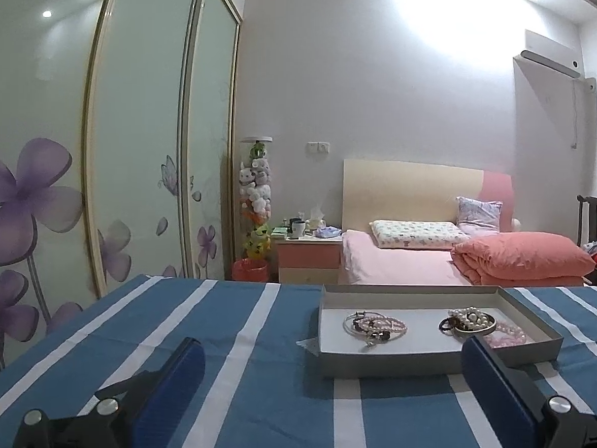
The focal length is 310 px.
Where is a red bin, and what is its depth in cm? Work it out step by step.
Pixel: (249, 269)
Edge pixels: (232, 269), (268, 271)
Size in the image = √((268 − 232)² + (271 − 269)²) = 36 px
True size ≈ 25.3 cm
Depth = focal length × true size / size in the image = 310 × 25.3 / 36 = 217.9 cm
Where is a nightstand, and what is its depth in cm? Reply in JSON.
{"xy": [308, 260], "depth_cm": 214.2}
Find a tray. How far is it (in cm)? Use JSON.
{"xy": [336, 361], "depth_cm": 31.2}
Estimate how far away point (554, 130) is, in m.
2.261
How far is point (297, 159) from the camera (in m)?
2.305
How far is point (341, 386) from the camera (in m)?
0.306
